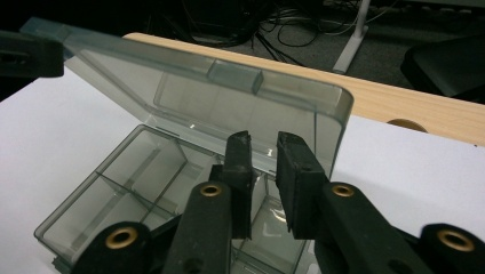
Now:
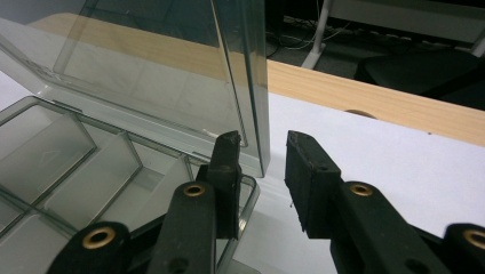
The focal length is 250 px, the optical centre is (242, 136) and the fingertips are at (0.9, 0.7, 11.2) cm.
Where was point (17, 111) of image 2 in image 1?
[133, 136]
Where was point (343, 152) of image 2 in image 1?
[388, 163]
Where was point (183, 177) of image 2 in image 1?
[262, 192]
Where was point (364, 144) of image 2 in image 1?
[409, 156]
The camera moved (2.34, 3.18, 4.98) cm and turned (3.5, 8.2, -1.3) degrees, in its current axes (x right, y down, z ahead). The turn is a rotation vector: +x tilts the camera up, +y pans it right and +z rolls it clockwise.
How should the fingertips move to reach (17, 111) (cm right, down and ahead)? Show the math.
In image 1: (133, 136)
Lens distortion: small
Without the rotation = (133, 136) rotated by (-3.5, -8.2, 1.3) degrees = (87, 149)
Shift in x = 87 - 17 = 70 px
Pixels from centre = 87 - 242 = -155 px
Depth = (focal length * move right - pixels from centre * move ahead) / shift = (250 * 2.34 - (-155) * 4.98) / 70 = (585 - (-771.9)) / 70 = 1356.9 / 70 = 19.4 cm
Right of the camera ≈ -17.6 cm
Down from the camera ≈ -2.0 cm
From the fingertips = (right, down, depth) - fingertips = (-17.6, -2.0, 19.4) - (0.9, 0.7, 11.2) = (-18.5, -2.7, 8.2) cm
Would the fingertips close on that exact spot? no
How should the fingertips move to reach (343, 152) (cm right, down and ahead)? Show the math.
In image 1: (388, 163)
Lens distortion: small
Without the rotation = (388, 163) rotated by (-3.5, -8.2, 1.3) degrees = (344, 179)
Shift in y = 179 - 152 = 27 px
Pixels from centre = 179 - 136 = 43 px
Depth = (focal length * move down - pixels from centre * move ahead) / shift = (250 * 3.18 - 43 * 4.98) / 27 = (795 - 214.14) / 27 = 580.86 / 27 = 21.5 cm
Right of the camera = (x - centre x) * depth / focal length = (343 - 242) * 21.5 / 250 = 8.7 cm
Down from the camera = (y - centre y) * depth / focal length = (152 - 136) * 21.5 / 250 = 1.4 cm
From the fingertips = (right, down, depth) - fingertips = (8.7, 1.4, 21.5) - (0.9, 0.7, 11.2) = (7.8, 0.7, 10.3) cm
Would the fingertips close on that exact spot? no
